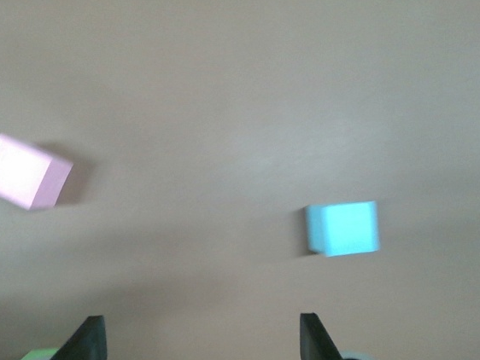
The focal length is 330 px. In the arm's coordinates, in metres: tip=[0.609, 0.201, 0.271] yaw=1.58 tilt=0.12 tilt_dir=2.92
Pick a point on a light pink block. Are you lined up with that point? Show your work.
Light pink block: pixel (21, 173)
Spot straight below the gripper: (210, 243)
Gap right in the image ≈ -0.205 m
Gap up in the image ≈ 0.091 m
Image right, in the arm's axes = (cos(yaw), sin(yaw)) = (cos(1.58), sin(1.58)) = (-0.009, 1.000)
Image up, in the arm's axes = (-sin(yaw), cos(yaw)) = (-1.000, -0.009)
Move = gap right · image right + gap up · image up = -0.205 · (-0.009, 1.000) + 0.091 · (-1.000, -0.009) = (-0.089, -0.206) m
New position = tip + move = (0.609, 0.201) + (-0.089, -0.206) = (0.520, -0.005) m
Length of the move = √((-0.089)² + (-0.206)²) = 0.224 m
Lined up (within 0.02 m)? 0.224 ≥ 0.02, so no
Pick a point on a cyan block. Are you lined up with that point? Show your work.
Cyan block: pixel (340, 229)
Spot straight below the gripper: (210, 243)
Gap right in the image ≈ 0.152 m
Gap up in the image ≈ 0.022 m
Image right, in the arm's axes = (cos(yaw), sin(yaw)) = (cos(1.58), sin(1.58)) = (-0.009, 1.000)
Image up, in the arm's axes = (-sin(yaw), cos(yaw)) = (-1.000, -0.009)
Move = gap right · image right + gap up · image up = 0.152 · (-0.009, 1.000) + 0.022 · (-1.000, -0.009) = (-0.023, 0.152) m
New position = tip + move = (0.609, 0.201) + (-0.023, 0.152) = (0.586, 0.353) m
Length of the move = √((-0.023)² + 0.152²) = 0.154 m
Lined up (within 0.02 m)? 0.154 ≥ 0.02, so no
